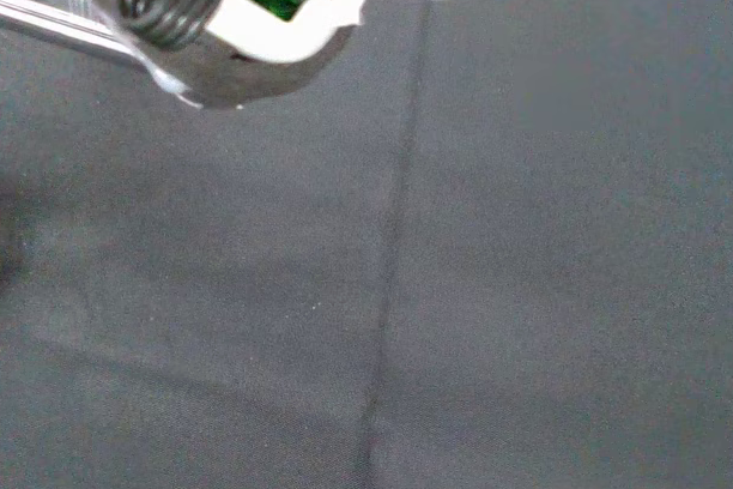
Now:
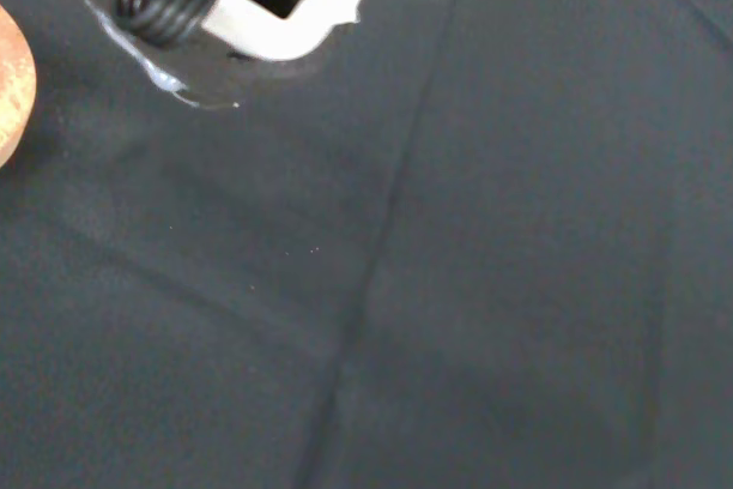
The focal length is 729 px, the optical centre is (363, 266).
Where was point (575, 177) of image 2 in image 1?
[619, 161]
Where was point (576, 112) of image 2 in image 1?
[600, 96]
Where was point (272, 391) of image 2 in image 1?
[294, 463]
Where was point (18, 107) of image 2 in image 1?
out of view
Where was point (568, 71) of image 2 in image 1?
[577, 61]
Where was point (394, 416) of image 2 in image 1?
[453, 464]
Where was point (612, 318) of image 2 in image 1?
[718, 298]
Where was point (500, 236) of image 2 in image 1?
[539, 241]
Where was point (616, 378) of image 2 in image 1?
out of view
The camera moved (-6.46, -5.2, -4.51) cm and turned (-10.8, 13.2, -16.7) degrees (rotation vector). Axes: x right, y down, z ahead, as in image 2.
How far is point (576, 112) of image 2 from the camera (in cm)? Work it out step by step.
Same point in image 1: (600, 96)
Lens distortion: small
With the camera's turn undone = (600, 96) rotated by (10.8, -13.2, 16.7) degrees = (492, 11)
Shift in y = 11 - 112 = -101 px
Pixels from centre = 11 - 266 = -255 px
Depth = (focal length * move down - pixels from centre * move ahead) / shift = (729 * (-5.2) - (-255) * (-4.51)) / (-101) = (-3790.8 - 1150.05) / (-101) = -4940.85 / (-101) = 48.9 cm
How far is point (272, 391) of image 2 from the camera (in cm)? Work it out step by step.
Same point in image 1: (294, 463)
Lens distortion: small
With the camera's turn undone = (294, 463) rotated by (10.8, -13.2, 16.7) degrees = (88, 276)
Shift in x = 88 - 272 = -184 px
Pixels from centre = 88 - 363 = -275 px
Depth = (focal length * move right - pixels from centre * move ahead) / shift = (729 * (-6.46) - (-275) * (-4.51)) / (-184) = (-4709.34 - 1240.25) / (-184) = -5949.59 / (-184) = 32.3 cm
